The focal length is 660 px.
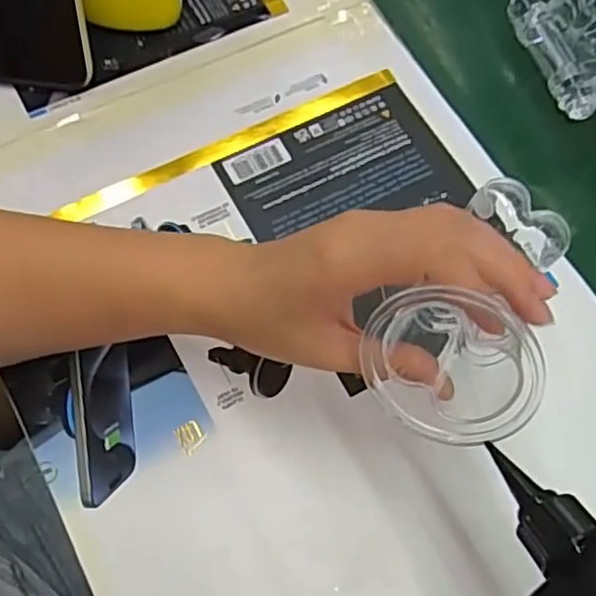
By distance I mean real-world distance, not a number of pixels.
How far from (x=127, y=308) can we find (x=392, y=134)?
228mm

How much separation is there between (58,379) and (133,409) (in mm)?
47

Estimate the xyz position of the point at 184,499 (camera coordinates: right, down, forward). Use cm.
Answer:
(-6.3, 11.4, 35.6)

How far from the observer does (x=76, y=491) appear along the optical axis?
1.168ft

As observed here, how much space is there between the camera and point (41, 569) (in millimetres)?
428

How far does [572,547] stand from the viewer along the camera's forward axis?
213 mm

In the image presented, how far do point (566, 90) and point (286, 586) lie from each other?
1.156ft

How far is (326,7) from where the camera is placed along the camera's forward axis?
51.4 centimetres

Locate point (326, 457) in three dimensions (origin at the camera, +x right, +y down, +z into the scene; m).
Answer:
(0.016, 0.092, 0.366)

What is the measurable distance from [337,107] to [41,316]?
246 millimetres

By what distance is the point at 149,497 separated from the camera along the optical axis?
1.166ft

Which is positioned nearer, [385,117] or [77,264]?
[77,264]

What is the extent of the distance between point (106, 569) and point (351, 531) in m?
0.13

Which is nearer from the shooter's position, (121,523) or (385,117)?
(121,523)

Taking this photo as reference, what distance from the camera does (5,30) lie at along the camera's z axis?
611 mm

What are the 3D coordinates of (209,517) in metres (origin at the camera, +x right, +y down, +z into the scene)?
(-0.049, 0.123, 0.352)

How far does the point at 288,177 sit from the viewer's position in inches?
17.81

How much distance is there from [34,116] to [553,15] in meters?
0.35

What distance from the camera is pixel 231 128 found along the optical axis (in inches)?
18.52

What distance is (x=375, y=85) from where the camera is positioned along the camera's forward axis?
488 mm
